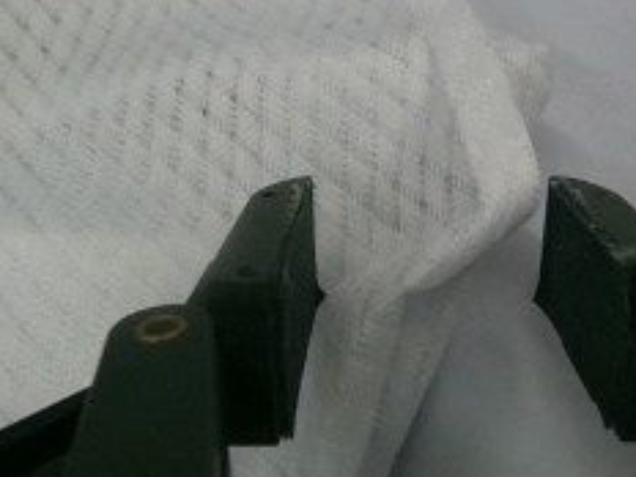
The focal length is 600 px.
depth of the surface at column 341, row 56 (centimetres) = 12.7
range to the surface at column 237, row 89 (centimetres) = 13.5
the surface at column 593, row 111 camera depth (centimetres) = 12.4
nearer item, the surface at column 20, row 132 vs the surface at column 278, row 305 = surface at column 278, row 305
depth to the surface at column 171, row 89 (centimetres) = 14.4
the surface at column 623, row 121 depth estimate (centimetres) = 12.1
